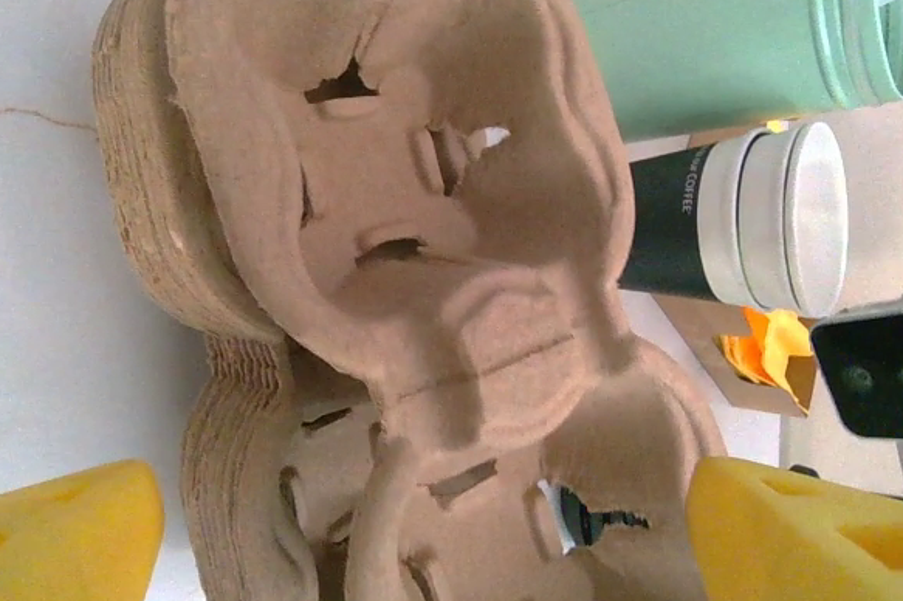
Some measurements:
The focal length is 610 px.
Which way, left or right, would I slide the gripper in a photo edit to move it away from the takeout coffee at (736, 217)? left
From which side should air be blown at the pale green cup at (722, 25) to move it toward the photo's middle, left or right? right
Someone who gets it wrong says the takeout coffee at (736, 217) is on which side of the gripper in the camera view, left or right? left
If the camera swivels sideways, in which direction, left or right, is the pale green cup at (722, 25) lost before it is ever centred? left
